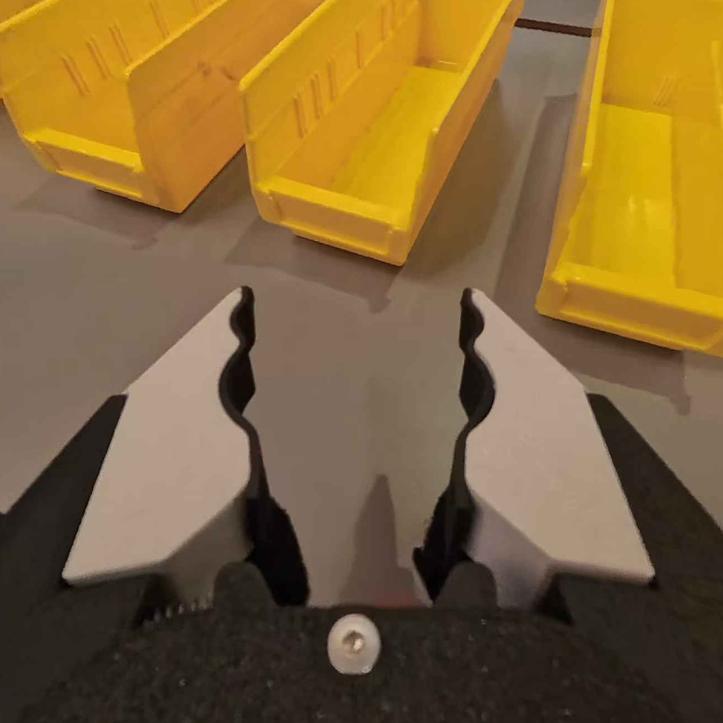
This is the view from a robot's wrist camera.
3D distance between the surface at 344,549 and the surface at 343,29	12.3 inches.
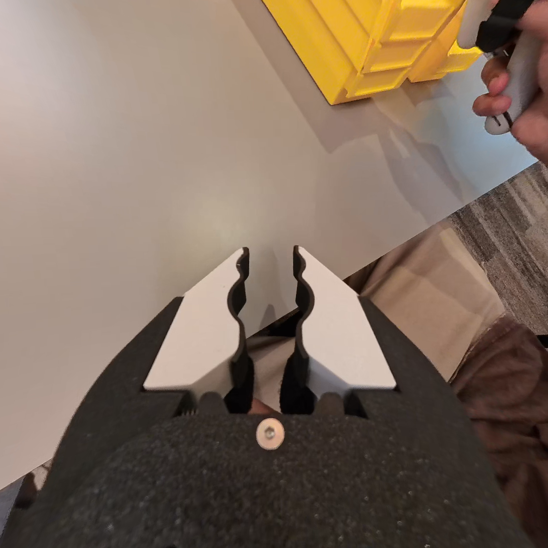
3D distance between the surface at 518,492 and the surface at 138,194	17.5 inches.
